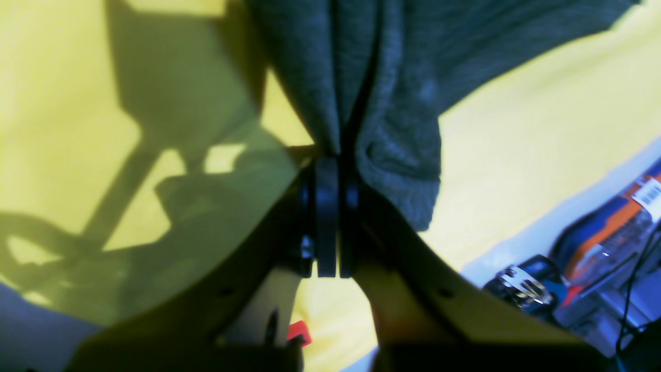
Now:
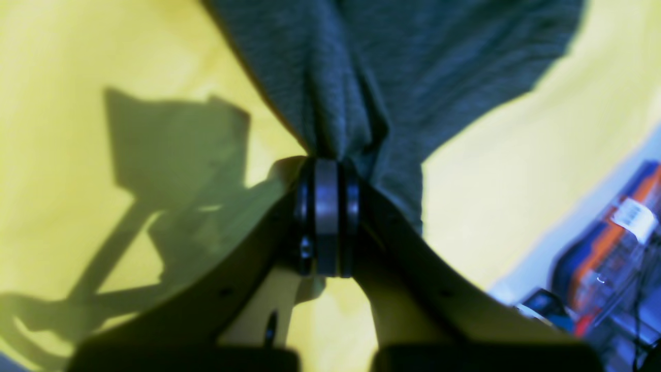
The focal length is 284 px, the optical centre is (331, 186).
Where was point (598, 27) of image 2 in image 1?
out of view
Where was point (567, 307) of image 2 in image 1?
[562, 275]
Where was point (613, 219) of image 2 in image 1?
[634, 197]
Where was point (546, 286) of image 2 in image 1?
[547, 254]
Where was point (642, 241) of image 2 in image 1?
[655, 221]
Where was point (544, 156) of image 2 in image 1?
[583, 117]
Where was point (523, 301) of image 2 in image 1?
[520, 264]
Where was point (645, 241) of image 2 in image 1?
[657, 222]
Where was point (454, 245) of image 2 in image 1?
[466, 202]
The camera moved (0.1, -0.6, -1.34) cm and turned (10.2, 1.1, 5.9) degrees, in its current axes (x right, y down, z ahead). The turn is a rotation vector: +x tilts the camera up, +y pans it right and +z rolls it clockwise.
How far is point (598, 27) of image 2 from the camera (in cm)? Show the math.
Same point in image 1: out of view, so can't triangulate
Depth ≈ 16.9 cm
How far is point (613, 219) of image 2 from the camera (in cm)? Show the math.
Same point in image 1: (634, 197)
Lens distortion: small
With the camera's turn undone = (634, 197) rotated by (-10.2, -1.1, -5.9) degrees = (628, 217)
Parallax in x = 628 - 613 = 15 px
Pixels from centre = 628 - 331 = 297 px
Depth = (focal length × move right - pixels from centre × move ahead) / parallax = (284 × 0.1 - 297 × (-1.34)) / 15 = (28.4 - (-397.98)) / 15 = 426.38 / 15 = 28.4 cm
